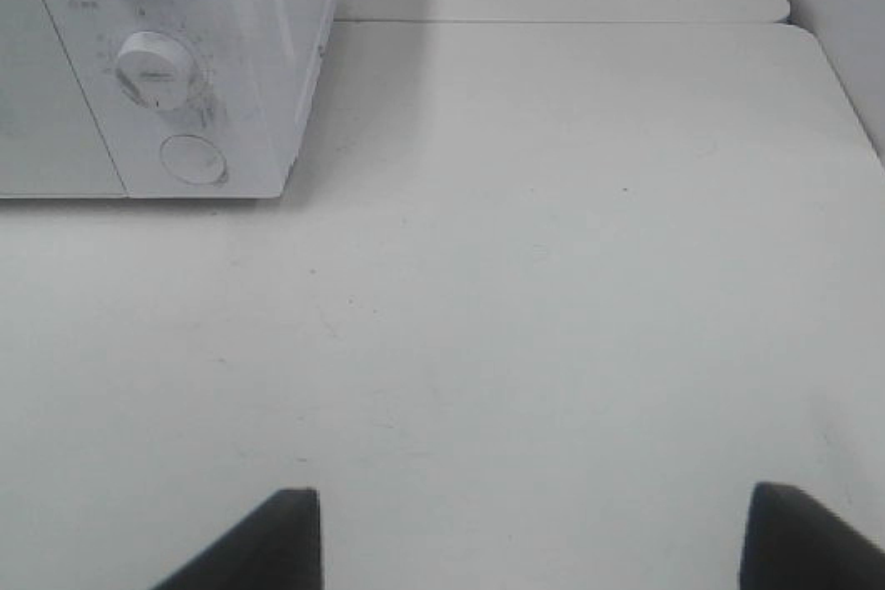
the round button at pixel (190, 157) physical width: 0.036 metres
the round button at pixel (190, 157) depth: 0.487 metres
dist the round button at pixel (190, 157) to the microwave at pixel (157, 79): 0.064 metres
